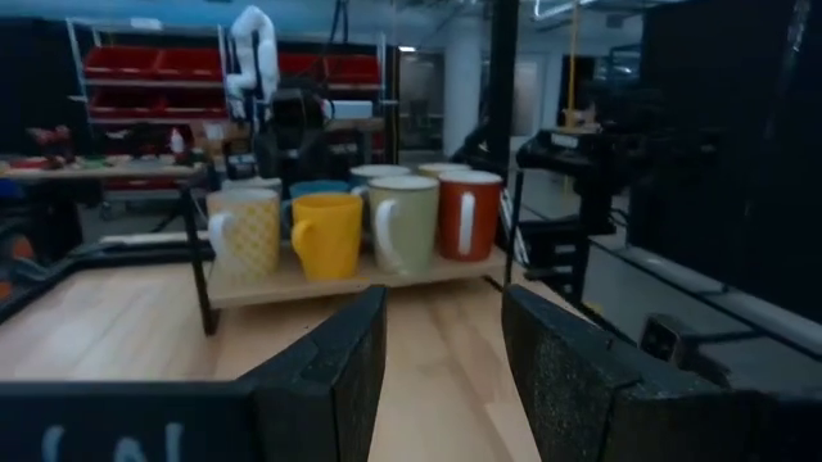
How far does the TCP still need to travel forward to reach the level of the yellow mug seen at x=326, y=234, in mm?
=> 385mm
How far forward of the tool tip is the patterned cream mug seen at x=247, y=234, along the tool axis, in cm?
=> 38cm
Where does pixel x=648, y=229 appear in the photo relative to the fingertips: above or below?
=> above
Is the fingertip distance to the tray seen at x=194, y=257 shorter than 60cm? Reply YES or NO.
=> YES
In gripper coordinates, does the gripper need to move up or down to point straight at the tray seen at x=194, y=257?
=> down
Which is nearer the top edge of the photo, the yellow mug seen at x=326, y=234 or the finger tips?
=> the yellow mug seen at x=326, y=234
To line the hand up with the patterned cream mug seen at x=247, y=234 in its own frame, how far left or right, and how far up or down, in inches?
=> 8in to the left, then 5in down
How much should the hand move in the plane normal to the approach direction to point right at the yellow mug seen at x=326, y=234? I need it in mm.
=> 119mm to the left, then 118mm down
